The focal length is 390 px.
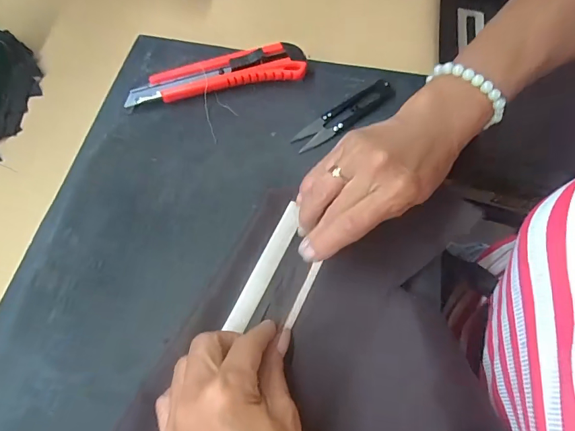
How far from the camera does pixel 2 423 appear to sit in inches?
9.29

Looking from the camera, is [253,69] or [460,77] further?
[253,69]

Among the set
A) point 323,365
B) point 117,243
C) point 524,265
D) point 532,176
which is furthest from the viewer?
point 532,176

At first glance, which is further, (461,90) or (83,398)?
(461,90)

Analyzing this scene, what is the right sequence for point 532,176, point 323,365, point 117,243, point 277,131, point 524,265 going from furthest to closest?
point 532,176 → point 277,131 → point 117,243 → point 323,365 → point 524,265

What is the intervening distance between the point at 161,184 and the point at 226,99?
0.096 metres

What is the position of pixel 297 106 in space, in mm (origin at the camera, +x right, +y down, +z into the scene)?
(9, -95, 338)

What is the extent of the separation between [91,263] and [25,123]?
176 millimetres

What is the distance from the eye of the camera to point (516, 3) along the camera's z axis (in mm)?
283

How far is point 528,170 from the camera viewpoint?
0.520m

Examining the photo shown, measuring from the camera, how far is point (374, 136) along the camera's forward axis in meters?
0.258

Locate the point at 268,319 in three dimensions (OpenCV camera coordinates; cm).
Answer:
(-1.3, 7.0, 26.2)

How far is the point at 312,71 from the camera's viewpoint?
352mm

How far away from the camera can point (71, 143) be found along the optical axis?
0.385 metres

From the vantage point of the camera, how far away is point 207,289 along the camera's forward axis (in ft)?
0.896

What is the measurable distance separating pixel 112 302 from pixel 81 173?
0.110m

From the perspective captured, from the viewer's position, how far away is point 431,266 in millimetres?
276

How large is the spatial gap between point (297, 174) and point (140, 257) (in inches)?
5.31

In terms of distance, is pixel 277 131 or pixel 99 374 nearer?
pixel 99 374

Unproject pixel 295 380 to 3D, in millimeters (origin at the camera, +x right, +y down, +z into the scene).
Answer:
(5, 107, 251)

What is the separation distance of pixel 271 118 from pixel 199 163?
0.241 feet

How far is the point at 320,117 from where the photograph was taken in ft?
1.086

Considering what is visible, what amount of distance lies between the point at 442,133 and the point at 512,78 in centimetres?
6.8
